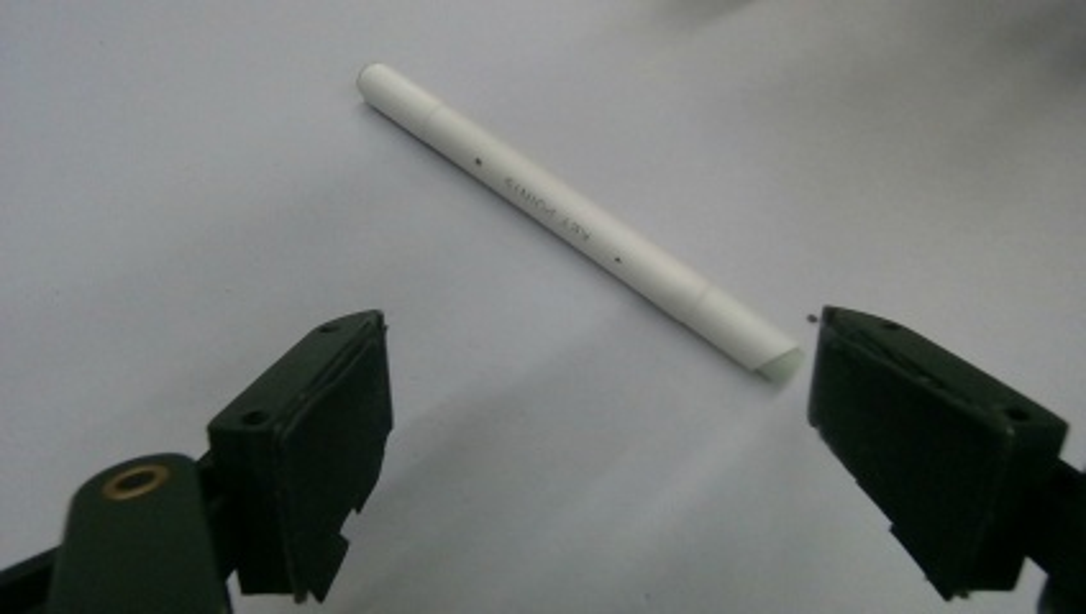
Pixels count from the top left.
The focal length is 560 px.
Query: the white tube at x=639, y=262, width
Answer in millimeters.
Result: roughly 12 mm
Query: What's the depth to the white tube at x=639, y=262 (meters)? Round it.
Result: Looks like 0.14 m.
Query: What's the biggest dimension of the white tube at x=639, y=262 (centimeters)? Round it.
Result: My estimate is 15 cm.
